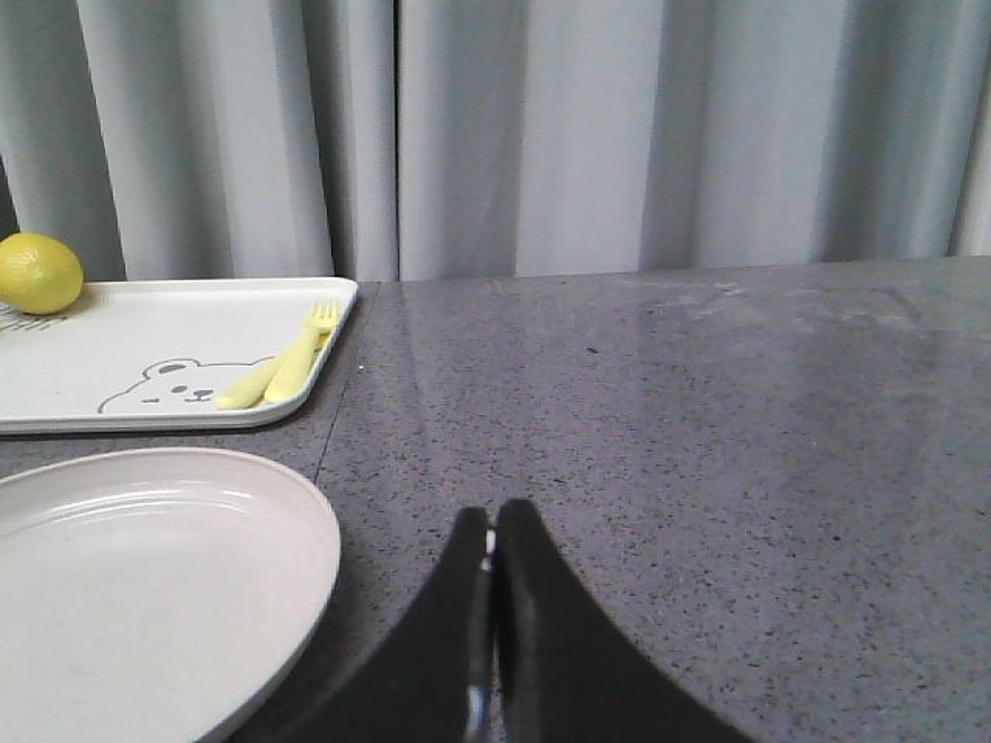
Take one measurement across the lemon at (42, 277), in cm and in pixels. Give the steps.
Real size ≈ 6.5 cm
Opposite edges: (42, 234), (42, 315)
Size in pixels = 315 − 234 = 81 px
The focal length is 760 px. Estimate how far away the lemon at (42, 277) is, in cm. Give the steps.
Depth = focal length × real size ÷ size in pixels = 760 × 6.5 ÷ 81 = 61.0 cm
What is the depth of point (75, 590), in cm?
31.7
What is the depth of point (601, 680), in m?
0.069
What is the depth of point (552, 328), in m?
0.590
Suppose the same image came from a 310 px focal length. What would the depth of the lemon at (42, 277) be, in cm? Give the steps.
Depth = focal length × real size ÷ size in pixels = 310 × 6.5 ÷ 81 = 24.9 cm
